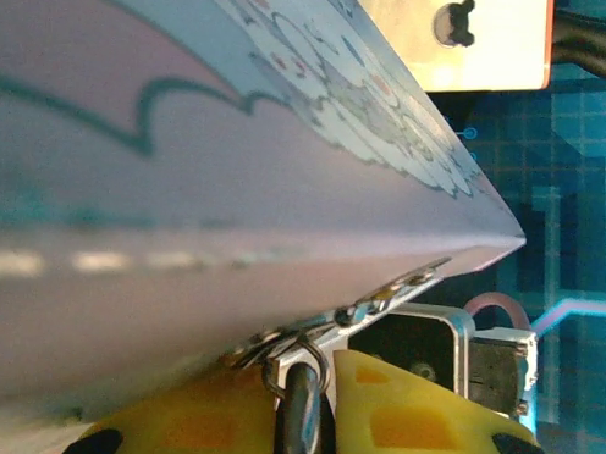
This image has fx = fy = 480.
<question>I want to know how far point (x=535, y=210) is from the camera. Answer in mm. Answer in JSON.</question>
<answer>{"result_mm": 629}</answer>
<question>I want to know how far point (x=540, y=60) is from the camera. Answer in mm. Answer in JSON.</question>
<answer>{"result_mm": 433}</answer>
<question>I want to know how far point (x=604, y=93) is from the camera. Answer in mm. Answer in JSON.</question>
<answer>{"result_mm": 618}</answer>
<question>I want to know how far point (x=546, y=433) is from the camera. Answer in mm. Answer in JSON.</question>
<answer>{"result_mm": 590}</answer>
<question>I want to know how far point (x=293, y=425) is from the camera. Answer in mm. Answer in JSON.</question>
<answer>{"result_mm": 66}</answer>
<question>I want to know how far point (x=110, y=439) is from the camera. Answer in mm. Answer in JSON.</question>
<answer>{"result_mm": 62}</answer>
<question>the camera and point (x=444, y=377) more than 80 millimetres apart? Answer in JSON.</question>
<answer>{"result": true}</answer>
